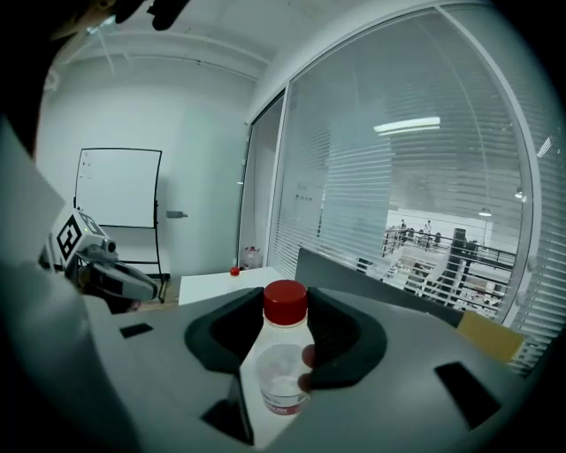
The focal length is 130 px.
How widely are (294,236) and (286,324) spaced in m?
0.739

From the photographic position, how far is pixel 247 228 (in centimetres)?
207.9

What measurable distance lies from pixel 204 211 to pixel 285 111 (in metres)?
1.355

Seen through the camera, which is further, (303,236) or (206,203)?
(206,203)

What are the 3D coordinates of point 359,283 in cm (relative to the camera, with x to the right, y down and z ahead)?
(28.2, 22.9, 43.3)

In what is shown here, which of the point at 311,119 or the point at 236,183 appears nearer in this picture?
the point at 311,119

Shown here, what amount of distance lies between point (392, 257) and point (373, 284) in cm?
11.8

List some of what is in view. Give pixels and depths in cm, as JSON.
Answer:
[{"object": "red cap", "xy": [286, 303], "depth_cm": 9.1}]

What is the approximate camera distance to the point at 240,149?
164.6 cm

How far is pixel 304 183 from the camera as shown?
768 millimetres

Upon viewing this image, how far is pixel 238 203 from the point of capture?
1745 millimetres

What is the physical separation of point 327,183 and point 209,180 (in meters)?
1.418

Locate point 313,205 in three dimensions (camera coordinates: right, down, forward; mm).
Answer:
(161, -91, 716)

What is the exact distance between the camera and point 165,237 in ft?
4.045

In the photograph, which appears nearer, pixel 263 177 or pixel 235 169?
pixel 235 169

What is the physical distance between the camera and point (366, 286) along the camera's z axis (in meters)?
0.408

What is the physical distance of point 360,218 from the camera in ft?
1.663

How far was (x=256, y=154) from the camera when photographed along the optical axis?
6.678ft
